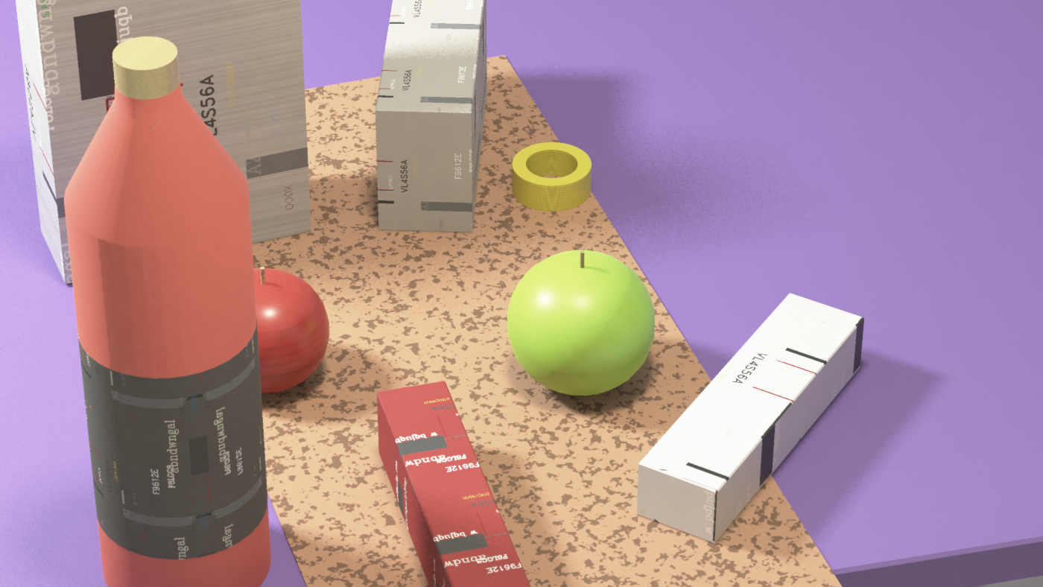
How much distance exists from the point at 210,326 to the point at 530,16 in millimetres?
642

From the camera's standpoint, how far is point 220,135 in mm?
1762

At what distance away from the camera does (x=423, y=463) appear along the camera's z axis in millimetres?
1577

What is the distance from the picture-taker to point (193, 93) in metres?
1.739

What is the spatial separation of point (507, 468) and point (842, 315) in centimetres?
21.3

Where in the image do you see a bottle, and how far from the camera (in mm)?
(168, 338), 1442 mm

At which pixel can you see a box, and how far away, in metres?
(431, 115), 1.777 metres

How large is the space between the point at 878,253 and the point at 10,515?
545 millimetres

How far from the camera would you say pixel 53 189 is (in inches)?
68.81

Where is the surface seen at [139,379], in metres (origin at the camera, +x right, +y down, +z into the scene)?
(-0.184, 0.042, 1.457)

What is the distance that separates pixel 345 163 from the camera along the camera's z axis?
1.887 m

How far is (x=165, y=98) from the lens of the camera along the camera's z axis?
4.593 feet

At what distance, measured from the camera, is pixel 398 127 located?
5.848ft

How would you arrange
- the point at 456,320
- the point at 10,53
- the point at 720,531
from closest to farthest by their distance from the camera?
the point at 720,531 < the point at 456,320 < the point at 10,53

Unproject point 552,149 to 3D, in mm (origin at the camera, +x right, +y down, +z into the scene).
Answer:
(19, -89, 1865)

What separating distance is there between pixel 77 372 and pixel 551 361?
275 millimetres

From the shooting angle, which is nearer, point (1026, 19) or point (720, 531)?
point (720, 531)

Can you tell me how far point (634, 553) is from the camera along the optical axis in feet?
5.203

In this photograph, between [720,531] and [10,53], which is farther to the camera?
[10,53]
